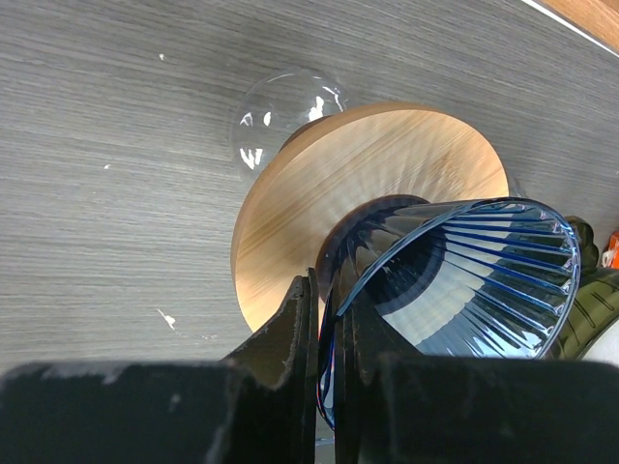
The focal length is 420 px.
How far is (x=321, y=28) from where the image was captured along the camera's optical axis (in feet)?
0.83

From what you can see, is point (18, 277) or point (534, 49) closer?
point (18, 277)

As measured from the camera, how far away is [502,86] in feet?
1.02

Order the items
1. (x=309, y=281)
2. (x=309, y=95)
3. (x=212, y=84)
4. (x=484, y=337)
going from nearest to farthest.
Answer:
(x=309, y=281), (x=484, y=337), (x=212, y=84), (x=309, y=95)

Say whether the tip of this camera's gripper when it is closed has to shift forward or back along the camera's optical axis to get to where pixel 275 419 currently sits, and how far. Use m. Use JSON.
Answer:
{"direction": "back", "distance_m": 0.104}

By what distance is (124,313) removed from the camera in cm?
31.0

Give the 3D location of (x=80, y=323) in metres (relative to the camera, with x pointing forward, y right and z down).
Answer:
(0.303, -0.160, 0.064)

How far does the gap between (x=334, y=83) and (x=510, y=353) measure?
0.20 meters

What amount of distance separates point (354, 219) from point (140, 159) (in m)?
0.17

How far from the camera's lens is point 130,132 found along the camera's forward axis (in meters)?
0.25

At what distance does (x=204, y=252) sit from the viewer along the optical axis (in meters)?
0.31

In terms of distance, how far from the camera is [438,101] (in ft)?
0.99

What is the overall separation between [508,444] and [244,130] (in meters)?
0.26

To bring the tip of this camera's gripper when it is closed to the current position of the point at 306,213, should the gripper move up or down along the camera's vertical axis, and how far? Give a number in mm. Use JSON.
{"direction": "up", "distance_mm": 25}

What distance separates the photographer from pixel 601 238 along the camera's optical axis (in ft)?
1.48

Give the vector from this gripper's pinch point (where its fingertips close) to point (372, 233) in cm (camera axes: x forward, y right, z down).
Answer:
(-2.1, 1.3, -1.8)

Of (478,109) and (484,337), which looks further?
(478,109)

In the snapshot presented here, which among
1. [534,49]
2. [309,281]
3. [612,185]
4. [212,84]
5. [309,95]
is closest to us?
[309,281]

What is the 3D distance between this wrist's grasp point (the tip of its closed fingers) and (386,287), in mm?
30

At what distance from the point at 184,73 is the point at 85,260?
13.8cm

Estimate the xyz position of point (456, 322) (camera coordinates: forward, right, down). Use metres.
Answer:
(0.160, 0.057, 0.035)

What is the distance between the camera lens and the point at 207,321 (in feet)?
1.10

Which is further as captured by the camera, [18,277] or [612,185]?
[612,185]

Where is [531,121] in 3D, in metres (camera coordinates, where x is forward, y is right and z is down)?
(0.337, 0.186, -0.093)

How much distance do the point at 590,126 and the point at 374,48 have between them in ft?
0.77

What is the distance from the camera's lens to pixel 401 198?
0.494 ft

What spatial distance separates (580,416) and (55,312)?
1.080 feet
